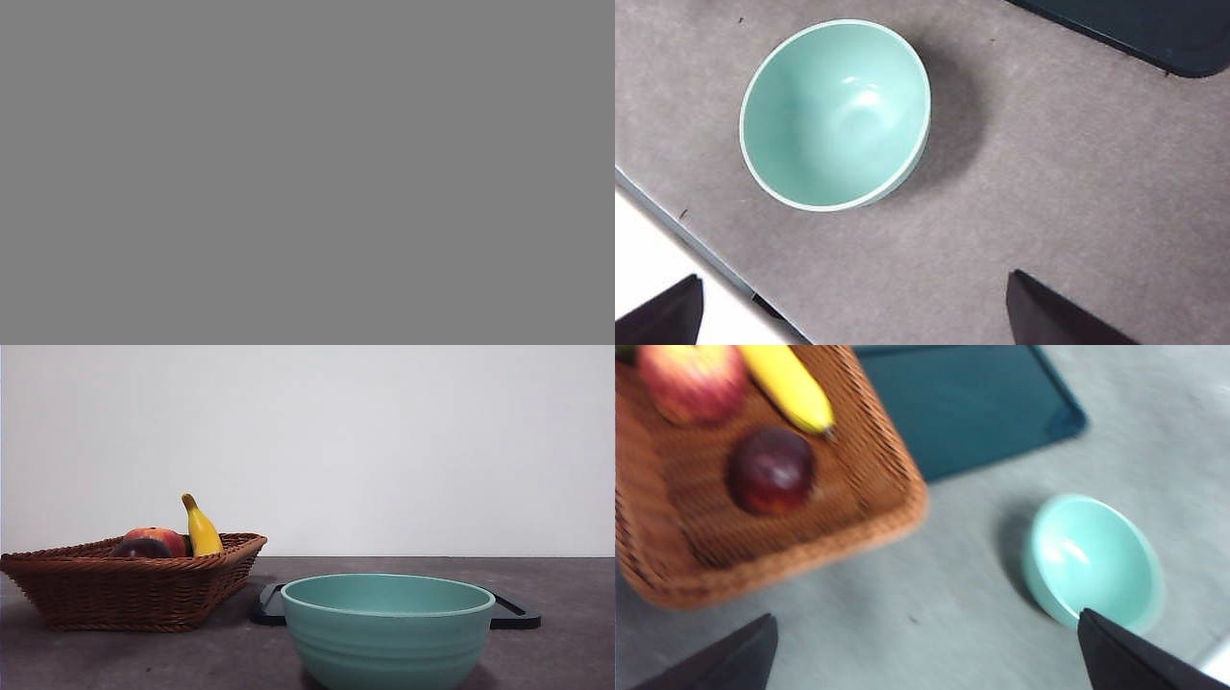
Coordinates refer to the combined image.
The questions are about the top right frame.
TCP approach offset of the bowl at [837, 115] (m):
0.252
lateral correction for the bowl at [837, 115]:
left
